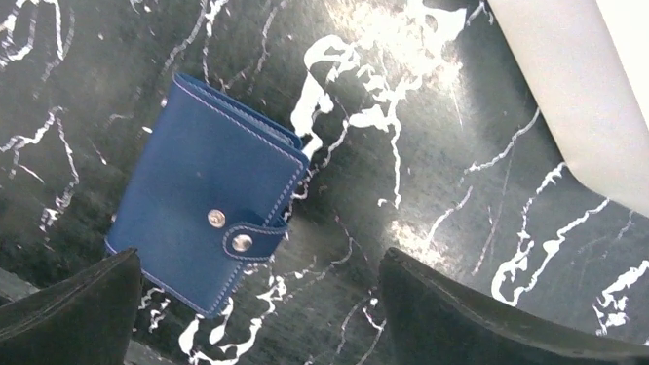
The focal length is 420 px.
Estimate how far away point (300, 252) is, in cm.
23.6
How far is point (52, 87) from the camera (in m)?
0.23
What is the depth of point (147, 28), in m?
0.21
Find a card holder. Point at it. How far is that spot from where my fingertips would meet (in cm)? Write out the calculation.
Where the fingertips would meet: pixel (242, 252), depth ~ 14.9 cm
Card holder: pixel (219, 173), depth ~ 20.7 cm
Forward = object depth - fingertip depth = 20.7 - 14.9 = 5.8 cm
Right of the fingertips ~ -1.4 cm
Down from the fingertips ~ -3.2 cm
Distance = sqrt(forward**2 + right**2 + down**2) = sqrt(5.8**2 + (-1.4)**2 + (-3.2)**2) = 6.8 cm
